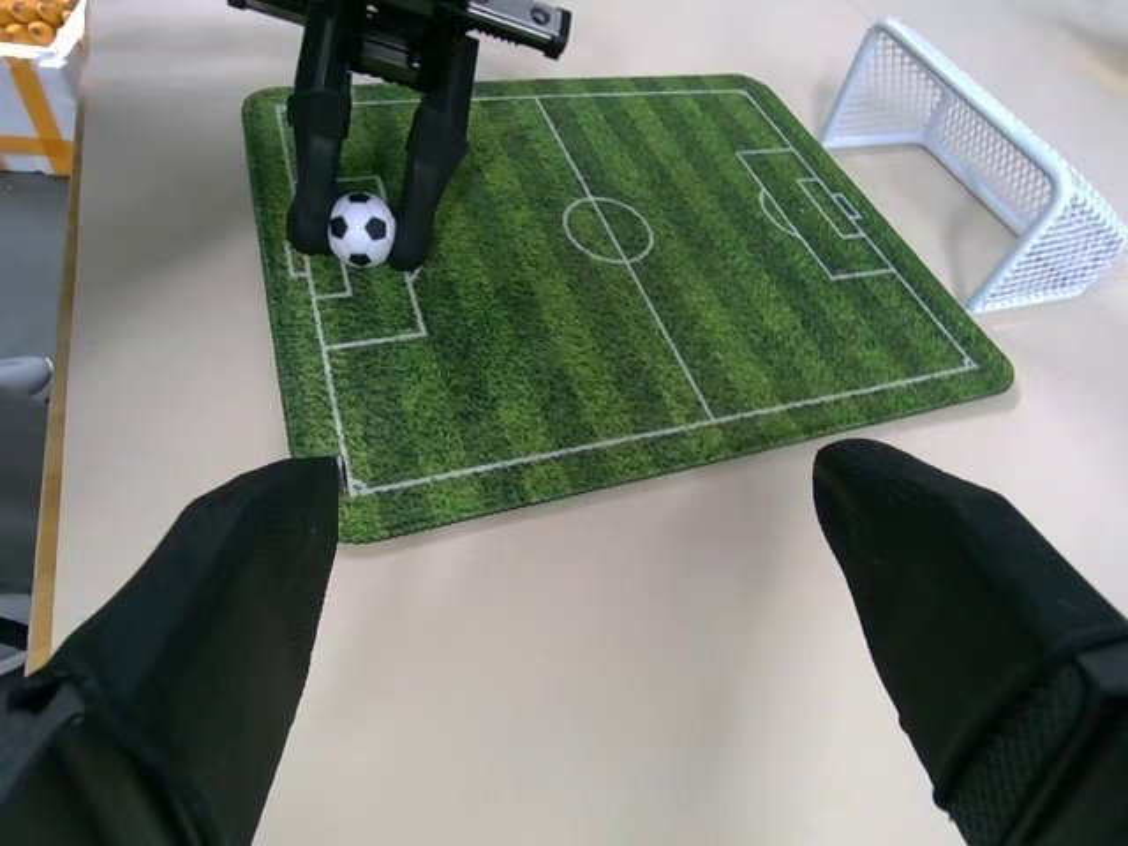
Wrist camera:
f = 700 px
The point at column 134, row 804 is 92 mm above the table.
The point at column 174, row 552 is 91 mm above the table.
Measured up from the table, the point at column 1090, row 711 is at 107 mm.
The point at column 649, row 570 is 0 mm above the table.
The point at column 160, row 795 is 90 mm above the table.
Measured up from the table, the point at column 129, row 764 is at 95 mm.
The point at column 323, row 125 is 38 mm above the table.
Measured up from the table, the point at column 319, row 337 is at 0 mm.
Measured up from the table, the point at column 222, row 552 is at 91 mm.
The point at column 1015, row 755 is 97 mm above the table.
